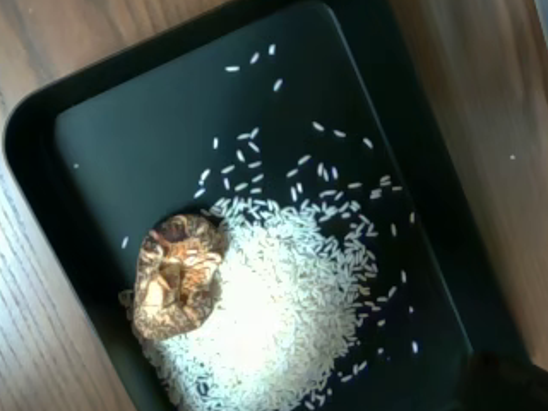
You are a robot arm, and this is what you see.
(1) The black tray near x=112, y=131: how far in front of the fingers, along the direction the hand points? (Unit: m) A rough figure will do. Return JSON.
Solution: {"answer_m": 0.20}
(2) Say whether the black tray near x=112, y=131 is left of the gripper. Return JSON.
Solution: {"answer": true}
